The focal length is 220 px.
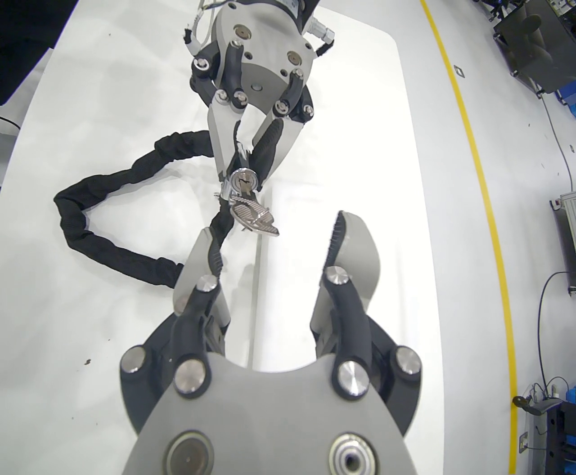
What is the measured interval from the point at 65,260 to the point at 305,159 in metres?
0.324

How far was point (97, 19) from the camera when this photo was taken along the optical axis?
281 mm

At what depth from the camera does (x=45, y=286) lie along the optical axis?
0.708ft

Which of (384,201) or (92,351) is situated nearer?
(92,351)

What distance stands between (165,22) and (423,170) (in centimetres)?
147.3

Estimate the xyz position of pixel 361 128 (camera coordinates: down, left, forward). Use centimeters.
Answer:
(-18.3, -14.6, 37.0)

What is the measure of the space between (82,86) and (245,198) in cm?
31.8

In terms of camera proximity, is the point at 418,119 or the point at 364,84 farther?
the point at 418,119

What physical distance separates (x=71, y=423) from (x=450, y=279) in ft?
5.146

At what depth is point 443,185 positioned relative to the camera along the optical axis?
1333 mm

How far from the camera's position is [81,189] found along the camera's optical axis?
0.229 m

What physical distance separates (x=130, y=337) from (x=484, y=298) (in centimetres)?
181.0

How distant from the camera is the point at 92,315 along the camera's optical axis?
8.82 inches

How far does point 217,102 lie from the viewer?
0.132 meters

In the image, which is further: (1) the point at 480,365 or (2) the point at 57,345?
(1) the point at 480,365

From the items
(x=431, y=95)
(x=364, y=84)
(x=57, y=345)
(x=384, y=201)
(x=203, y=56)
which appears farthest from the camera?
(x=431, y=95)

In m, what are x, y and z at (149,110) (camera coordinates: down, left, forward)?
(-0.162, 0.173, 0.278)

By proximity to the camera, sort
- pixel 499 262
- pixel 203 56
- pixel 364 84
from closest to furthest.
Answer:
pixel 203 56, pixel 364 84, pixel 499 262

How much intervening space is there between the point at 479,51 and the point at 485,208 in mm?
2045

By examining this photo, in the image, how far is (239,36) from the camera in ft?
0.442

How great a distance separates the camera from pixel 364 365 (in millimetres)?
61

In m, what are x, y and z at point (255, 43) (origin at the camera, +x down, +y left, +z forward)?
(-0.127, 0.015, 0.138)

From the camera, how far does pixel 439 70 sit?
5.390 ft
